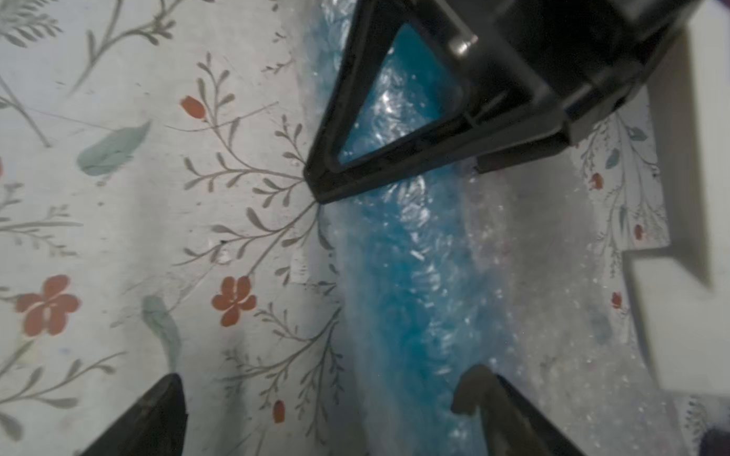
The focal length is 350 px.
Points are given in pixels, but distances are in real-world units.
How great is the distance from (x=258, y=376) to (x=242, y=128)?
9.9 cm

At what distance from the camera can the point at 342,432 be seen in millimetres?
166

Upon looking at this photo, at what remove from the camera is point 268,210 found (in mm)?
155

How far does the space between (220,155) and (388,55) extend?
80 millimetres

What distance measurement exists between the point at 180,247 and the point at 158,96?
0.192 ft

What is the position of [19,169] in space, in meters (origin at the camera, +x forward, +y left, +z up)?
(0.115, 0.123, 0.019)

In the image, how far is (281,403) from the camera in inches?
6.06

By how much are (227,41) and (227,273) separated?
9.6cm

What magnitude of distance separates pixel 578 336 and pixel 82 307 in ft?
0.872

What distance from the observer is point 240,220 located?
5.87 inches

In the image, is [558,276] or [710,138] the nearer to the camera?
[710,138]

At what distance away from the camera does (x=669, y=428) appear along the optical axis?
10.87 inches

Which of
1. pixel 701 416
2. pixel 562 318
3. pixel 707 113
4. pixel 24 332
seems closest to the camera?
pixel 707 113

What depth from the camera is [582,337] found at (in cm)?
24.3

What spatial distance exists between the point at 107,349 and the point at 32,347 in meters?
0.022

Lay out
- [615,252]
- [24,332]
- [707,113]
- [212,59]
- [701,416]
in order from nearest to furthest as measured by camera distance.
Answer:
[707,113]
[24,332]
[212,59]
[615,252]
[701,416]

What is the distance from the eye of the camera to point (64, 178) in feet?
0.397

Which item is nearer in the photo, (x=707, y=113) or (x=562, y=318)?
(x=707, y=113)

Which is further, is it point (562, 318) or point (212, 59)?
point (562, 318)

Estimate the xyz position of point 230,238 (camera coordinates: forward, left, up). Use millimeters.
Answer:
(147, 57, -4)

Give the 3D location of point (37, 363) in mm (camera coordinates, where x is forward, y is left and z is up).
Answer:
(117, 112, -43)

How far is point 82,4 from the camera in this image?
0.409 ft

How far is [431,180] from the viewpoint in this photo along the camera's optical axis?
0.121 m
